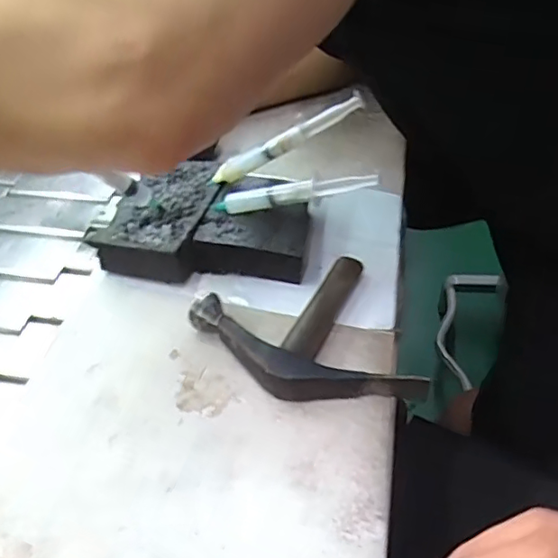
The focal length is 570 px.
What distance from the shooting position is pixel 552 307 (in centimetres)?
69.6

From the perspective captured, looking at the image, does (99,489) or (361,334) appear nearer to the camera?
(99,489)

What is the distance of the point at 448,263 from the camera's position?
50.37 inches

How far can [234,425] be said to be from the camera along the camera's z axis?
1.216 ft

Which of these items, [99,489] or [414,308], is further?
[414,308]

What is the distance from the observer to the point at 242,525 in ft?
1.068

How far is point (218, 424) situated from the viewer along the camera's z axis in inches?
14.66

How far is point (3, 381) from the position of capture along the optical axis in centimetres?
47.3

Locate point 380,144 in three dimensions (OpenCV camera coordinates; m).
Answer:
(0.109, -0.143, 0.601)

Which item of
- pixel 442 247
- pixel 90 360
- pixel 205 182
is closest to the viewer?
pixel 90 360

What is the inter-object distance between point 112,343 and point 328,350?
159mm

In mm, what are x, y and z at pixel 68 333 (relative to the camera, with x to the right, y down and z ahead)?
(-159, 42, 438)

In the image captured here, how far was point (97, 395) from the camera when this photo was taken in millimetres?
393

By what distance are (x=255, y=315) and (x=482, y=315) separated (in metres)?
1.051

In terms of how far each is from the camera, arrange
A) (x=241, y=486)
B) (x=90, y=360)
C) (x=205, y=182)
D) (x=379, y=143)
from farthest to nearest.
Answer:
(x=379, y=143)
(x=205, y=182)
(x=90, y=360)
(x=241, y=486)

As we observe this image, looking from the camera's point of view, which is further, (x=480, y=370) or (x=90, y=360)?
(x=480, y=370)

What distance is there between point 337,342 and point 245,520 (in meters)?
0.139

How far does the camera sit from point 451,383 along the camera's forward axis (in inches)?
45.42

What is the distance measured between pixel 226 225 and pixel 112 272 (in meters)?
0.103

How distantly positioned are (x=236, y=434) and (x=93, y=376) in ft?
0.376

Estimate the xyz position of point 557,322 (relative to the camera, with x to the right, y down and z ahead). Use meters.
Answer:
(0.350, 0.054, 0.706)

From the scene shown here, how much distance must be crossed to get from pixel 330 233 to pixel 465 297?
3.026ft

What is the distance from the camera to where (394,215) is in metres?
0.516
